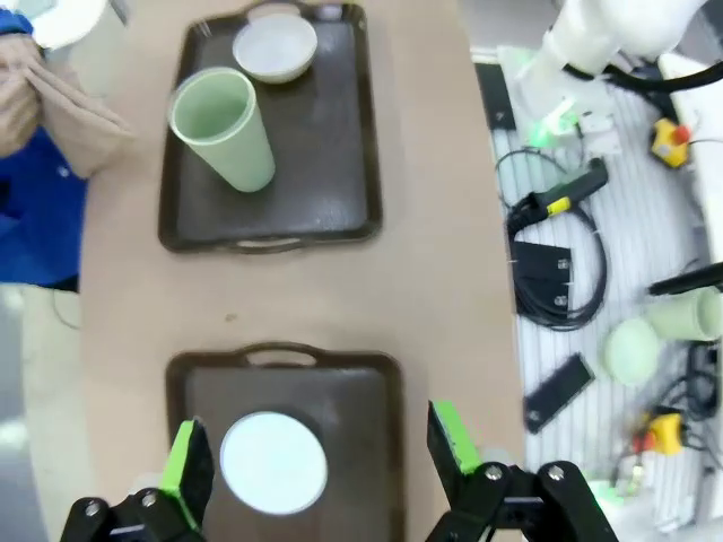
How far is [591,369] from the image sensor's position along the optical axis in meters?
0.62

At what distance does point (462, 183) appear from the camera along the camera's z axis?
0.52 metres

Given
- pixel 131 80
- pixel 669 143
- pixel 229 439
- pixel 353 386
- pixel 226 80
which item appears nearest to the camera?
pixel 226 80

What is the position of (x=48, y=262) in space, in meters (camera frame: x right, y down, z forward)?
(-0.486, -0.029, 0.528)

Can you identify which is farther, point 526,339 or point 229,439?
point 526,339

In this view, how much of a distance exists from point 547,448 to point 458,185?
458mm

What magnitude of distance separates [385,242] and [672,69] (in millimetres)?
838

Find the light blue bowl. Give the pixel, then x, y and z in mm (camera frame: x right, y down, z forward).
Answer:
[273,461], at (-85, 196, 411)

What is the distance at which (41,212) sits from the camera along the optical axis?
48.8cm

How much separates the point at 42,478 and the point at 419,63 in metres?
2.03

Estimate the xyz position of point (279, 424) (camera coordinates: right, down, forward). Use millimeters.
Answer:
(-78, 154, 417)

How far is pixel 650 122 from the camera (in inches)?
27.24

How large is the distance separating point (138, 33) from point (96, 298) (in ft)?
1.52

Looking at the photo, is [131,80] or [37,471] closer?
[131,80]

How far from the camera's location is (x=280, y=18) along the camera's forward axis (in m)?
0.50

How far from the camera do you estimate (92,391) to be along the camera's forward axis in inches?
18.80

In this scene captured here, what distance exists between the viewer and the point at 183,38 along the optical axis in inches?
20.83

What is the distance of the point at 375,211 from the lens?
490mm
